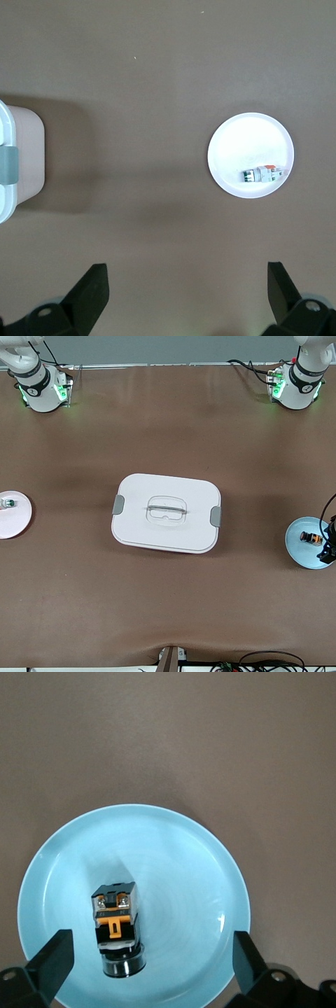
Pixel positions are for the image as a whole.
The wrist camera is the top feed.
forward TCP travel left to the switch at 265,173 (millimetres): 405
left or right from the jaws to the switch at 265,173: right
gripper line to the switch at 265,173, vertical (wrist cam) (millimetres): 3 up
